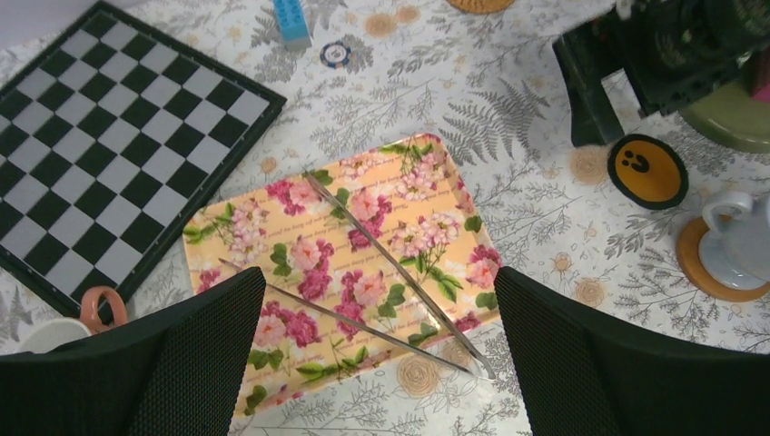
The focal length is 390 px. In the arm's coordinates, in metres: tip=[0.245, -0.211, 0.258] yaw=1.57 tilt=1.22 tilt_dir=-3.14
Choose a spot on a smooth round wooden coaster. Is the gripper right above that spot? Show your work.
Smooth round wooden coaster: pixel (683, 254)
Where the gripper would land: (388, 327)
Gap right in the picture ≈ 0.298 m
Gap up in the picture ≈ 0.068 m
Picture right, in the arm's axes = (cos(yaw), sin(yaw)) = (cos(1.57), sin(1.57)) = (0.001, 1.000)
Picture up, in the arm's axes = (-sin(yaw), cos(yaw)) = (-1.000, 0.001)
Move = gap right × picture right + gap up × picture up = 0.298 × (0.001, 1.000) + 0.068 × (-1.000, 0.001) = (-0.068, 0.298) m
Target = tip + move = (0.245, -0.211) + (-0.068, 0.298) = (0.177, 0.087) m
Length of the move = √((-0.068)² + 0.298²) = 0.306 m
Lined up (within 0.02 m)? 0.306 ≥ 0.02, so no
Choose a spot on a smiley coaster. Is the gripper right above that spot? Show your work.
Smiley coaster: pixel (646, 165)
Where the gripper would land: (388, 327)
Gap right in the picture ≈ 0.286 m
Gap up in the picture ≈ 0.171 m
Picture right, in the arm's axes = (cos(yaw), sin(yaw)) = (cos(1.57), sin(1.57)) = (0.001, 1.000)
Picture up, in the arm's axes = (-sin(yaw), cos(yaw)) = (-1.000, 0.001)
Move = gap right × picture right + gap up × picture up = 0.286 × (0.001, 1.000) + 0.171 × (-1.000, 0.001) = (-0.171, 0.286) m
Target = tip + move = (0.245, -0.211) + (-0.171, 0.286) = (0.074, 0.075) m
Length of the move = √((-0.171)² + 0.286²) = 0.333 m
Lined up (within 0.02 m)? 0.333 ≥ 0.02, so no
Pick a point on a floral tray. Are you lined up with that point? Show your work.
Floral tray: pixel (276, 231)
Where the gripper would land: (388, 327)
Gap right in the picture ≈ -0.118 m
Gap up in the picture ≈ 0.100 m
Picture right, in the arm's axes = (cos(yaw), sin(yaw)) = (cos(1.57), sin(1.57)) = (0.001, 1.000)
Picture up, in the arm's axes = (-sin(yaw), cos(yaw)) = (-1.000, 0.001)
Move = gap right × picture right + gap up × picture up = -0.118 × (0.001, 1.000) + 0.100 × (-1.000, 0.001) = (-0.100, -0.118) m
Target = tip + move = (0.245, -0.211) + (-0.100, -0.118) = (0.145, -0.329) m
Length of the move = √((-0.100)² + (-0.118)²) = 0.155 m
Lined up (within 0.02 m)? 0.155 ≥ 0.02, so no
